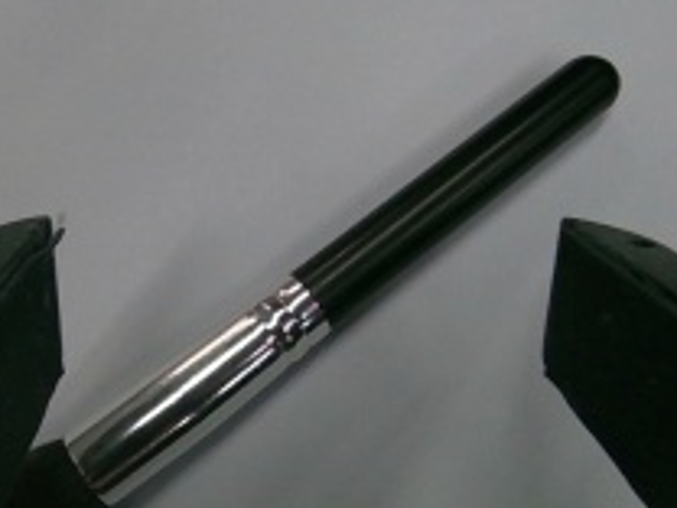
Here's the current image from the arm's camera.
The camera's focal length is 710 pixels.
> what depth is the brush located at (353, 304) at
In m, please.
0.122 metres
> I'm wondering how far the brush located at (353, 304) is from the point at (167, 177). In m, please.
0.043 metres
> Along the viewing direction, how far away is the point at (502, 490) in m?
0.122 metres
